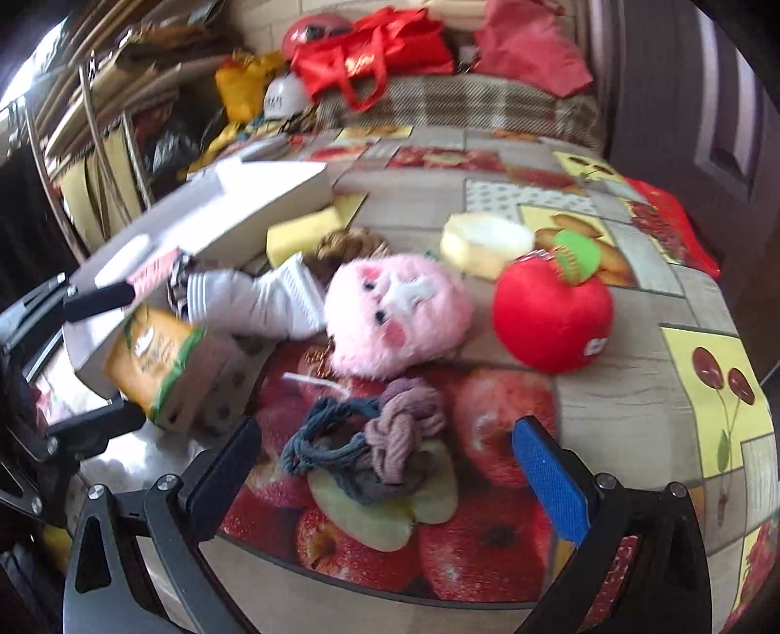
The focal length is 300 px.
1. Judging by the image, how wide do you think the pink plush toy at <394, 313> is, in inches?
2.8 inches
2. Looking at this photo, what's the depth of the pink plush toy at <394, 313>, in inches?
5.2 inches
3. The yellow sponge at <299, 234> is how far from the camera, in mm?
203 millimeters
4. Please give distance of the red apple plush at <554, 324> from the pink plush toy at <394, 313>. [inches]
2.9 inches
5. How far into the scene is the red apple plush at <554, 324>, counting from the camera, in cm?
12.0 centimeters
